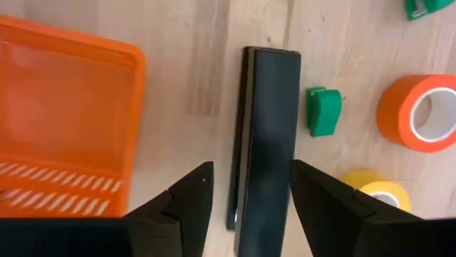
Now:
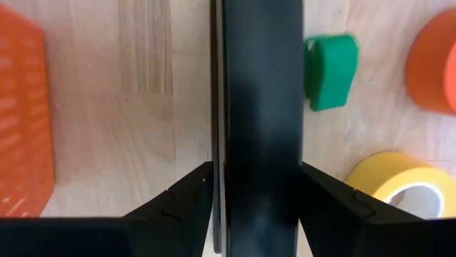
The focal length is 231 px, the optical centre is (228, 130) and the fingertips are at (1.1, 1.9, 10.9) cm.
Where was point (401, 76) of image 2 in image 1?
[374, 118]
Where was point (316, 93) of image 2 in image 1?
[314, 125]
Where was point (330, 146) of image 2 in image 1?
[323, 161]
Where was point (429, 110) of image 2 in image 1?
[393, 142]
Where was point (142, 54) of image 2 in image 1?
[202, 89]
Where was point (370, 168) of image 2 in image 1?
[350, 178]
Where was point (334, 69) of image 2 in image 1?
[326, 111]
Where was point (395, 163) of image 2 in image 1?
[367, 177]
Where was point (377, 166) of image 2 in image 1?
[355, 177]
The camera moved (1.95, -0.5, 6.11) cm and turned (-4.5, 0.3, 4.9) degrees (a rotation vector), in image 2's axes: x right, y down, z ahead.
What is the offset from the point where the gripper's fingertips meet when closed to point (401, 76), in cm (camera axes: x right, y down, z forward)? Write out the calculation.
In image 1: (374, 118)
Lens distortion: small
Without the rotation = (374, 118) rotated by (4.5, -0.3, -4.9) degrees = (371, 87)
Disparity in x = 371 - 401 = -30 px
Pixels from centre = 371 - 228 = 143 px
Depth = (focal length · move right - pixels from centre · move ahead) / disparity = (231 · 1.95 - 143 · 6.11) / (-30) = (450.45 - 873.73) / (-30) = -423.28 / (-30) = 14.1 cm
Right of the camera = (x - centre x) · depth / focal length = (401 - 228) · 14.1 / 231 = 10.6 cm
Down from the camera = (y - centre y) · depth / focal length = (76 - 130) · 14.1 / 231 = -3.3 cm
From the fingertips = (right, down, depth) - fingertips = (10.6, -3.3, 14.1) - (1.1, 1.9, 10.9) = (9.5, -5.2, 3.2) cm
If I closed now, would that point be between the fingertips? no
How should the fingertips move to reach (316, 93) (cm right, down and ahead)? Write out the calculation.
In image 1: (314, 125)
Lens distortion: small
Without the rotation = (314, 125) rotated by (4.5, -0.3, -4.9) degrees = (312, 100)
Disparity in y = 100 - 93 = 7 px, too small to triangulate
Depth ≈ 11.8 cm
Right of the camera = (x - centre x) · depth / focal length = (316 - 228) · 11.8 / 231 = 4.5 cm
Down from the camera = (y - centre y) · depth / focal length = (93 - 130) · 11.8 / 231 = -1.9 cm
From the fingertips = (right, down, depth) - fingertips = (4.5, -1.9, 11.8) - (1.1, 1.9, 10.9) = (3.4, -3.8, 0.9) cm
If I closed now, would that point be between the fingertips? no
